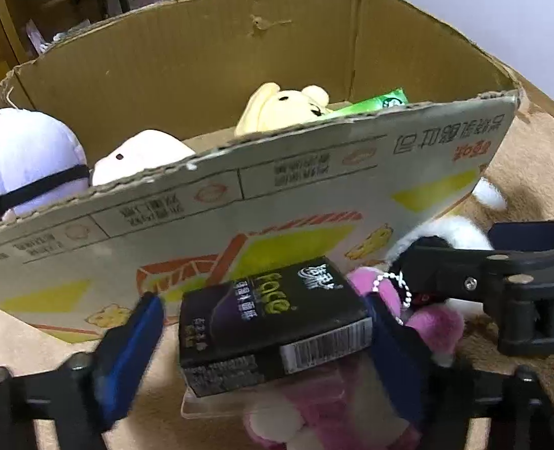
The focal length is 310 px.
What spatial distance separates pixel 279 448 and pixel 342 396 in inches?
1.13

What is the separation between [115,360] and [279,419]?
57 millimetres

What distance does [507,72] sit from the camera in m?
0.092

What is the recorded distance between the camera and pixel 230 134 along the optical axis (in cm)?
22.6

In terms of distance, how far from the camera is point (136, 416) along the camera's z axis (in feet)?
0.405

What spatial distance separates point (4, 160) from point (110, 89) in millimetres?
99

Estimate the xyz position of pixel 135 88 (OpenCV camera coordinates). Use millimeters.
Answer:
(-92, -89, 175)

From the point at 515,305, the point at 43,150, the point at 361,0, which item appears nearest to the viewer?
the point at 515,305

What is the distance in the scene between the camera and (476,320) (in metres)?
0.145

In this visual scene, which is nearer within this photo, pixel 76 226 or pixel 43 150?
pixel 76 226

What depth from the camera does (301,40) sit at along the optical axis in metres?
0.187

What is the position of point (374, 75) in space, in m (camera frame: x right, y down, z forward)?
(0.070, -0.104, 0.195)

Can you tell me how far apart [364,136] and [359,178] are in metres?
0.018

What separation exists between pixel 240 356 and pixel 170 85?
0.174 m

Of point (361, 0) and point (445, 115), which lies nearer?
point (445, 115)

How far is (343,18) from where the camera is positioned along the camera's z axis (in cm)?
17.8

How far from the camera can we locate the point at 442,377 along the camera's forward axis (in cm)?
6.4

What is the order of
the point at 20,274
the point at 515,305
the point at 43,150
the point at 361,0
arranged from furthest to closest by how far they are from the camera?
the point at 361,0, the point at 43,150, the point at 20,274, the point at 515,305

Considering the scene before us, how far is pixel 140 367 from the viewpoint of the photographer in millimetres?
78

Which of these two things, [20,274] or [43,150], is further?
[43,150]

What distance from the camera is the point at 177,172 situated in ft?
0.221

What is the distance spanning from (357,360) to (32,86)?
0.233 m

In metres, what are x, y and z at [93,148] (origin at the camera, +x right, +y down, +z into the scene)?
(-0.136, -0.056, 0.199)
